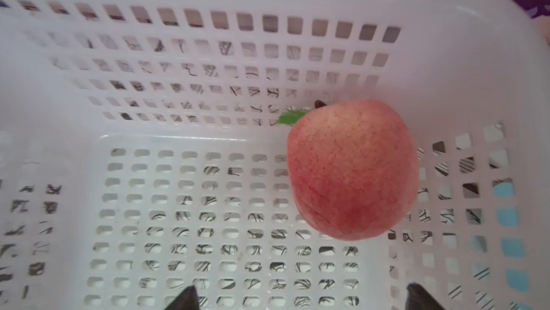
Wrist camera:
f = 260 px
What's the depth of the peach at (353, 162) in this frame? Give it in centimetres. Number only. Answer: 11.1
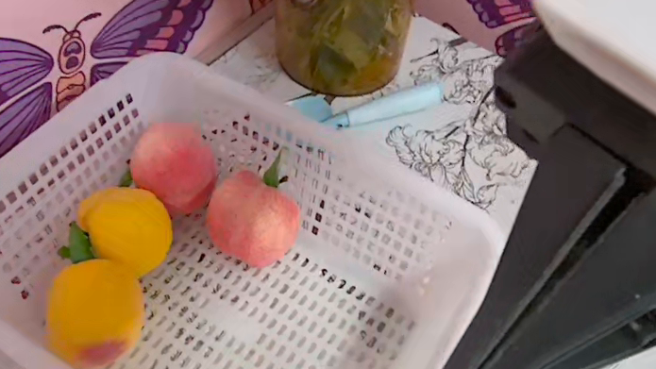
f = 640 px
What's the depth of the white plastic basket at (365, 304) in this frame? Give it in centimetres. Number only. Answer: 54.1
